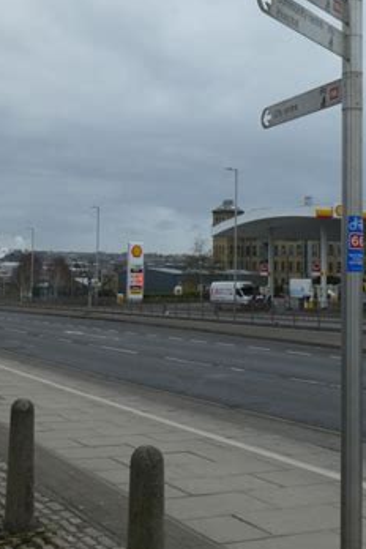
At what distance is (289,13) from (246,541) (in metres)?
3.87

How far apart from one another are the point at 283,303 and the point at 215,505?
56.6 metres

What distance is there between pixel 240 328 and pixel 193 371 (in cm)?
1748

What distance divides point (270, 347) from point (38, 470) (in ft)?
64.7

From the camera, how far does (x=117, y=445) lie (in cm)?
956

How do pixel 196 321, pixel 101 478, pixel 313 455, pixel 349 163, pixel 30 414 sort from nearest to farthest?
pixel 349 163
pixel 30 414
pixel 101 478
pixel 313 455
pixel 196 321

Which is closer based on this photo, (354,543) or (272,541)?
(354,543)

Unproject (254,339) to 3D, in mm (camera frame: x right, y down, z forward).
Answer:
(2595, 2343, 31335)

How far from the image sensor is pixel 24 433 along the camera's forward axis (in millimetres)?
5909

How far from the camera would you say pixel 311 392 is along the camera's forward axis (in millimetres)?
15416

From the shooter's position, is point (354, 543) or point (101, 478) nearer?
point (354, 543)

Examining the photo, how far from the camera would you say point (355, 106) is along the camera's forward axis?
3.65 meters

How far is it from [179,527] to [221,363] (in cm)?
1474

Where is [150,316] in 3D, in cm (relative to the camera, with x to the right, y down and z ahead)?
(-192, 244, 5092)

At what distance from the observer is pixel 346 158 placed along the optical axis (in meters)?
3.61

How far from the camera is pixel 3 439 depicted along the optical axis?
9.70 metres

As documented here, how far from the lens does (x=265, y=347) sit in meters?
27.3

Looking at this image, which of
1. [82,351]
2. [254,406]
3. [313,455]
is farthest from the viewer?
[82,351]

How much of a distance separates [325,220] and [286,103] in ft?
187

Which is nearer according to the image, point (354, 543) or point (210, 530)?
point (354, 543)

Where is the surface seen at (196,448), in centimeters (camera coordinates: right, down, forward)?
(14, 190, 958)

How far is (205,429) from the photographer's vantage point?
36.0 feet

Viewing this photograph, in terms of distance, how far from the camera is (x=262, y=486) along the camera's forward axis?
781 cm
